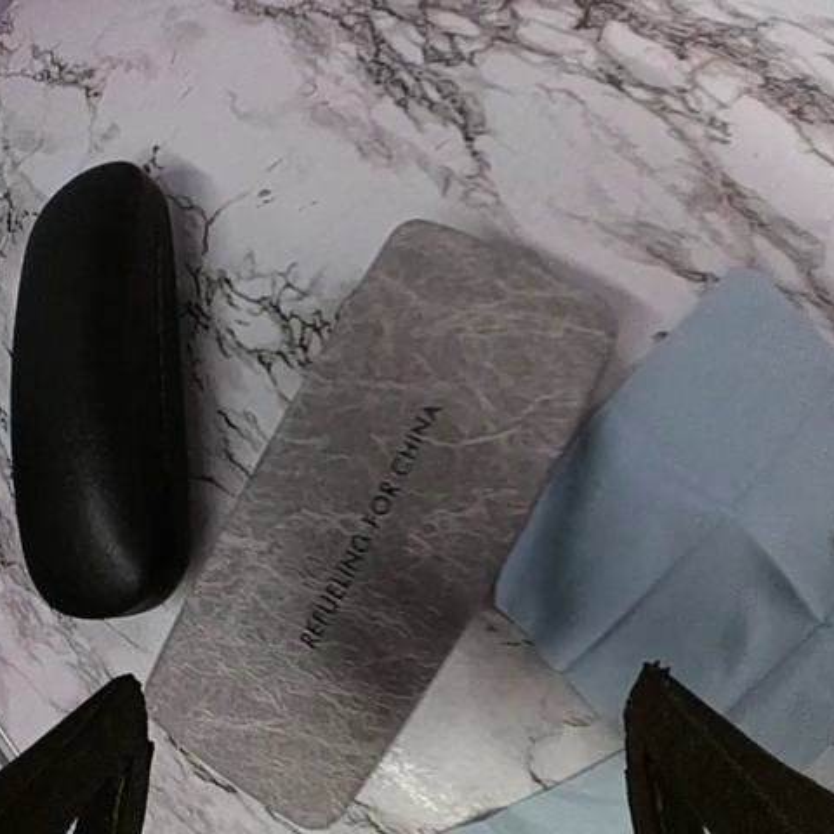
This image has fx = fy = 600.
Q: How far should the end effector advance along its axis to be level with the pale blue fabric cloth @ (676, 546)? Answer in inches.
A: 2.4 inches
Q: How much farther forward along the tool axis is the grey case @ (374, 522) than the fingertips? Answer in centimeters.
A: 5.5 centimeters
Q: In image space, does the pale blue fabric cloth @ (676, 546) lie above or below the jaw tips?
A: above
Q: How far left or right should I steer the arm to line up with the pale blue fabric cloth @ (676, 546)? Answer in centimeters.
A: 8.4 centimeters to the right
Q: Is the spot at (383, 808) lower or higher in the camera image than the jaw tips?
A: lower
